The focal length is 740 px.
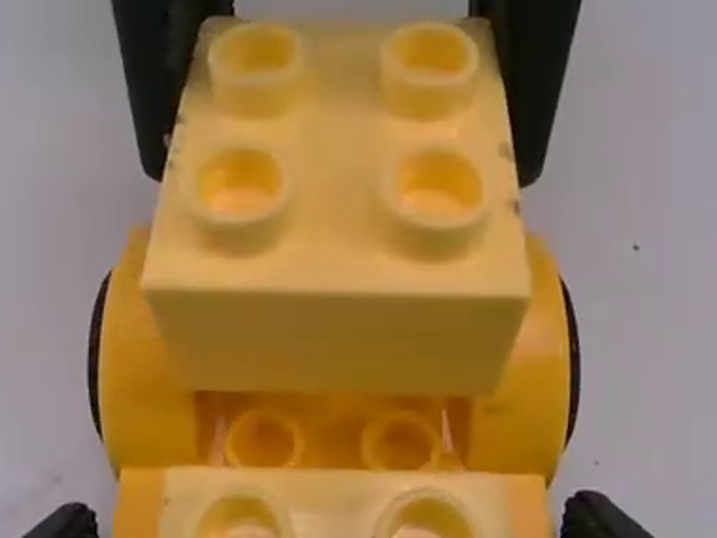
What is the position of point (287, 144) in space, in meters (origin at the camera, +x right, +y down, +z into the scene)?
(-0.007, -0.012, 0.070)

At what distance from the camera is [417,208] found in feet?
0.218

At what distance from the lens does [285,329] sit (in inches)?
2.57

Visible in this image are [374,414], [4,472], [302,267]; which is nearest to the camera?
[302,267]

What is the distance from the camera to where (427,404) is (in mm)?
85

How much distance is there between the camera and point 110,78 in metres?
0.154

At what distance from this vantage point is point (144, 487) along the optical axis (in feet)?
0.263

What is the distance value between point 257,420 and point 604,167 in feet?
0.307

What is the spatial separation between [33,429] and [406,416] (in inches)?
2.49

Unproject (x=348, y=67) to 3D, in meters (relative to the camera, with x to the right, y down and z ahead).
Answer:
(-0.001, -0.021, 0.076)

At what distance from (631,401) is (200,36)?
0.282 feet

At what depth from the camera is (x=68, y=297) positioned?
0.125 meters

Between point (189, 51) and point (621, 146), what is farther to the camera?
point (621, 146)

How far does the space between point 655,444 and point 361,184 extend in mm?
74

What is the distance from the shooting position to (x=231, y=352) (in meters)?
0.068

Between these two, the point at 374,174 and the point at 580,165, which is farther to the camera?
the point at 580,165

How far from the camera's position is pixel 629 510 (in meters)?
0.109

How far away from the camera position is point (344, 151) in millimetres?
70

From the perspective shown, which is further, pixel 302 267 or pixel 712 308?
pixel 712 308

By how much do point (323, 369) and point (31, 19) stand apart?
135mm

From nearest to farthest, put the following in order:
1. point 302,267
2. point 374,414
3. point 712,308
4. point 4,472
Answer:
point 302,267, point 374,414, point 4,472, point 712,308

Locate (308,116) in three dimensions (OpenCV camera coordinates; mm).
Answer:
(-5, -15, 72)
